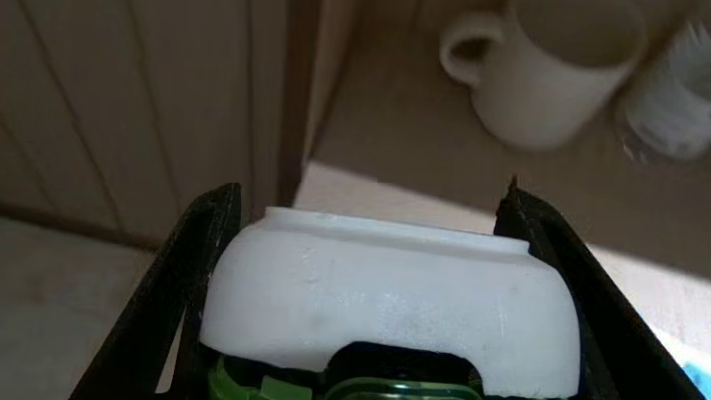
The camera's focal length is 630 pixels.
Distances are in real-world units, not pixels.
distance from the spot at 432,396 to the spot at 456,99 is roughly 43.6 centimetres
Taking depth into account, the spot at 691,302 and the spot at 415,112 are 23.6 centimetres apart.
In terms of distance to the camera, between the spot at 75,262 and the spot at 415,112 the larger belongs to the spot at 75,262.
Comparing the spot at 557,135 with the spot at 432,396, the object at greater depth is the spot at 557,135.
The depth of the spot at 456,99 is 49.4 centimetres.
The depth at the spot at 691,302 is 43.9 centimetres.
